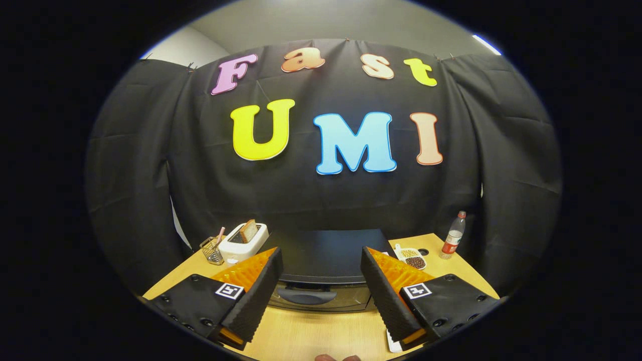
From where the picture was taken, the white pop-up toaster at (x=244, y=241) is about 0.433 metres away.
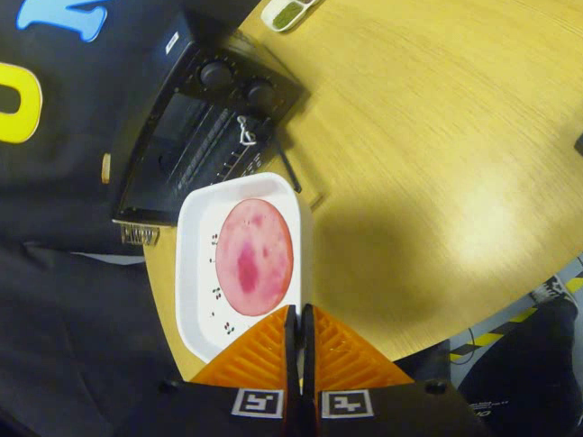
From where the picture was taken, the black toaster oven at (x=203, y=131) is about 0.430 metres away.
